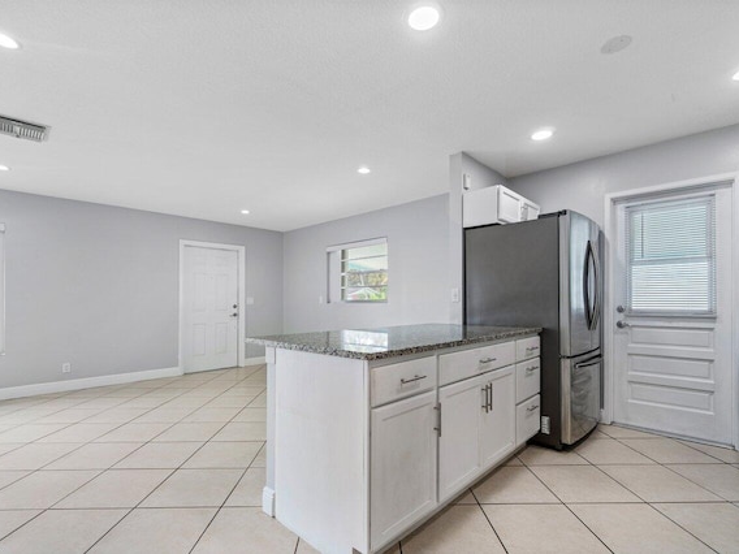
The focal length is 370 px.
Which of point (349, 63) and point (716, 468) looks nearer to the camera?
point (349, 63)

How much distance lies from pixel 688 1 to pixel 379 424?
2.26 m

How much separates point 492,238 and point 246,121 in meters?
2.12

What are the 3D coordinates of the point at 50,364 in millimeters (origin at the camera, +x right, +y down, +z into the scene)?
(-3873, 1065, 4431)

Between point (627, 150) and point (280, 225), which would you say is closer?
point (627, 150)

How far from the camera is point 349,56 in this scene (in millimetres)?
1933

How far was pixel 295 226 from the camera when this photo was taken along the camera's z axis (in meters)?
6.52

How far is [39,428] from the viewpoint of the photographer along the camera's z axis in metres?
3.24

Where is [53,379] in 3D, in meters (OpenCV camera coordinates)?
(-3.84, 1.24, 4.45)

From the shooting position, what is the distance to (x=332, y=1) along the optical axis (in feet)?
5.16

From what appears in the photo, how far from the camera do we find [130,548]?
5.51ft

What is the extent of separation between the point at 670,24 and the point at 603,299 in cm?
218

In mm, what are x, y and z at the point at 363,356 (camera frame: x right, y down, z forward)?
(-23, 319, 1458)

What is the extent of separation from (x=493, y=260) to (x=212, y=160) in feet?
8.85

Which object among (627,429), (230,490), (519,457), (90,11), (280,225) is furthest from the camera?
(280,225)

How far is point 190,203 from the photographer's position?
490cm

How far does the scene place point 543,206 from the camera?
367cm

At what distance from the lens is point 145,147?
121 inches

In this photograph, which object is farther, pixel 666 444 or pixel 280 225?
pixel 280 225

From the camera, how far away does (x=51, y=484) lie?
227cm

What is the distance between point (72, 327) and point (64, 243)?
1050 mm

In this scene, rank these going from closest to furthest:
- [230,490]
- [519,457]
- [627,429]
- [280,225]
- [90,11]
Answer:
[90,11]
[230,490]
[519,457]
[627,429]
[280,225]

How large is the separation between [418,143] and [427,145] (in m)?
0.08
